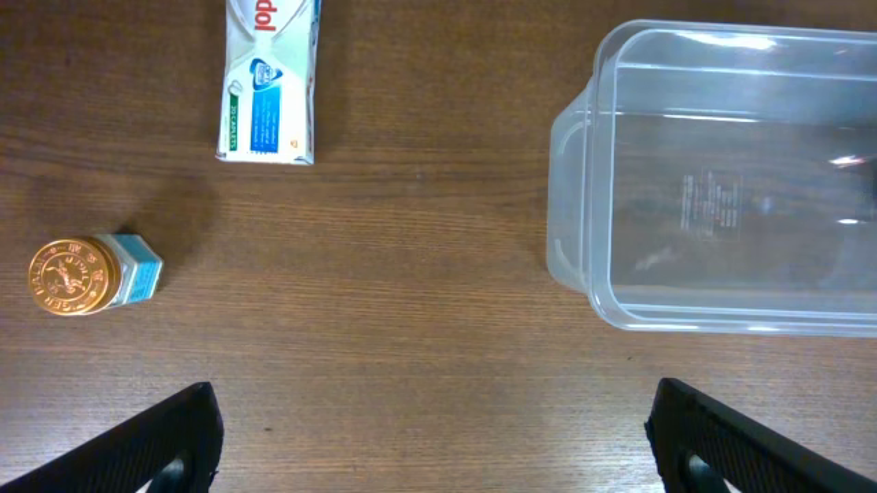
To keep clear of the gold-lidded jar, which way should the gripper head, right or left, from the camera's view? Answer in JSON.
Answer:
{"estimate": "right"}
Does dragging the gold-lidded jar leftward take it away from the middle of the image? Answer in JSON.
Answer:
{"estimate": "yes"}
